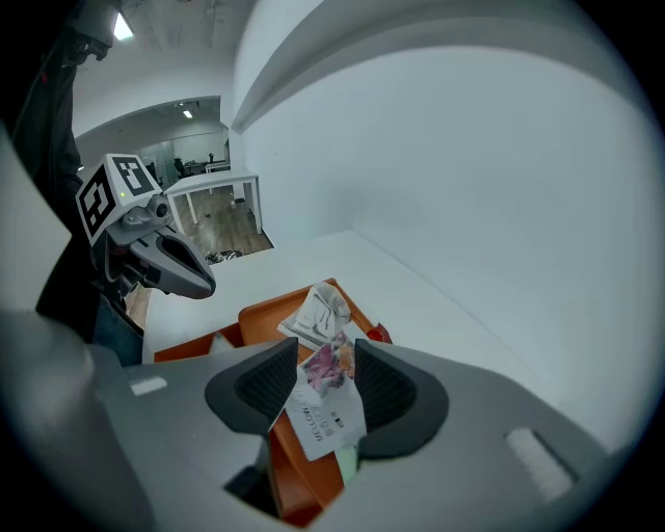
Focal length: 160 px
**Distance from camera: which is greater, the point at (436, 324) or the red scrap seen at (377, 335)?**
The point at (436, 324).

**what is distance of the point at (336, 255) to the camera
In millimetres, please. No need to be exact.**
419 mm.

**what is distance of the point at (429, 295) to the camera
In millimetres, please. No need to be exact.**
329 mm.

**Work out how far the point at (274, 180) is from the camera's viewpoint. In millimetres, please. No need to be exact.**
1110 mm.

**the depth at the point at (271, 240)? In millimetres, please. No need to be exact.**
1671 mm.

